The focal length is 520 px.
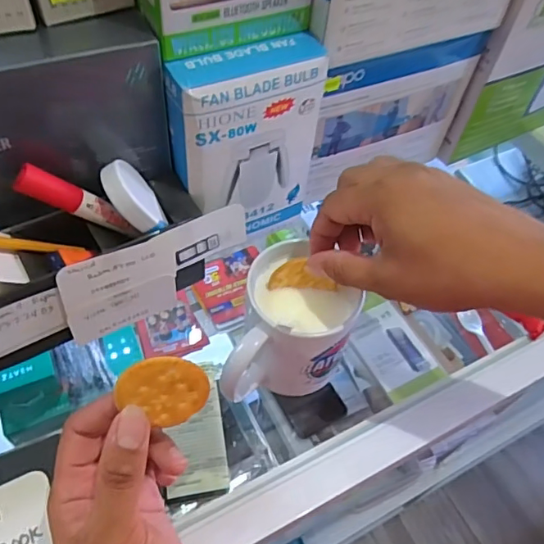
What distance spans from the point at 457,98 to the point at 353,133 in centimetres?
12.1

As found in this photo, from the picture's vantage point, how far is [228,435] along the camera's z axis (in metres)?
0.645

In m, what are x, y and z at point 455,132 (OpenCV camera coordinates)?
(0.192, -0.146, 0.540)

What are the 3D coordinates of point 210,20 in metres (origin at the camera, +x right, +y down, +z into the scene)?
(-0.040, -0.161, 0.332)

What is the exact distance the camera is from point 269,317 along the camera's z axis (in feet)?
1.134

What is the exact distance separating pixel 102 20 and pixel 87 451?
0.885 ft

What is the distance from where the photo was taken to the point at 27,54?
33.2 centimetres

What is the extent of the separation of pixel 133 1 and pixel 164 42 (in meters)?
0.039

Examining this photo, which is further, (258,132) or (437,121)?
(437,121)

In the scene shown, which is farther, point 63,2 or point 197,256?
point 197,256

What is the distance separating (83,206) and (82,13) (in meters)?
0.124

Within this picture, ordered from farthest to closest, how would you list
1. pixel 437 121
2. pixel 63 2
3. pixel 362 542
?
pixel 362 542
pixel 437 121
pixel 63 2

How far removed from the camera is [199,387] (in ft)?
0.924

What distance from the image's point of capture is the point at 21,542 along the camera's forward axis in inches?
13.48

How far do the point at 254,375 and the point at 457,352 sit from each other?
630 mm

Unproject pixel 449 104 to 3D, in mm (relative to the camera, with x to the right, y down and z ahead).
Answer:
(172, -163, 503)

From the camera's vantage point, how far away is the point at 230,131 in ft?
1.210

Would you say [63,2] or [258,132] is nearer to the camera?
[63,2]

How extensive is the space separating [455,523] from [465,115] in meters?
1.204

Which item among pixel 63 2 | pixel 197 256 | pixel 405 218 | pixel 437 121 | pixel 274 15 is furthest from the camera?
pixel 437 121

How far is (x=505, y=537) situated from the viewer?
1.350 meters

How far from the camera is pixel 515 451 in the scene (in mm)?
1468

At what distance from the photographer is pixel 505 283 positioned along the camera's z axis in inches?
10.23
